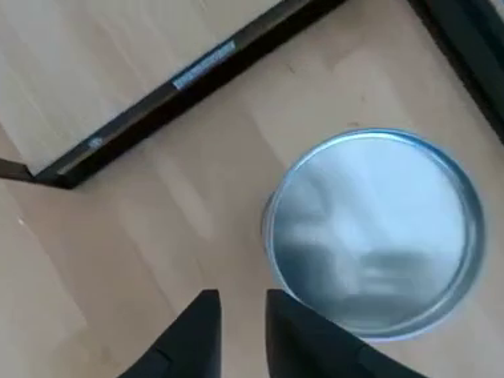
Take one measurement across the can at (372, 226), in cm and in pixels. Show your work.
True span ≈ 7.0 cm
Edges: (287, 173), (469, 287)
Span in pixels = sqrt((469 - 287)^2 + (287 - 173)^2) = 215 px
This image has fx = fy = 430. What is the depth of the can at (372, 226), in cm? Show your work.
Distance from the camera = focal length * true span / span in pixels = 430 * 7.0 / 215 = 14.0 cm
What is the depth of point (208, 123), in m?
0.237
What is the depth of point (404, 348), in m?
0.227
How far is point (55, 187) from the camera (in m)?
0.230
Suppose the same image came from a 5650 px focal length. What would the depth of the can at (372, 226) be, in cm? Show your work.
Distance from the camera = focal length * true span / span in pixels = 5650 * 7.0 / 215 = 184.0 cm
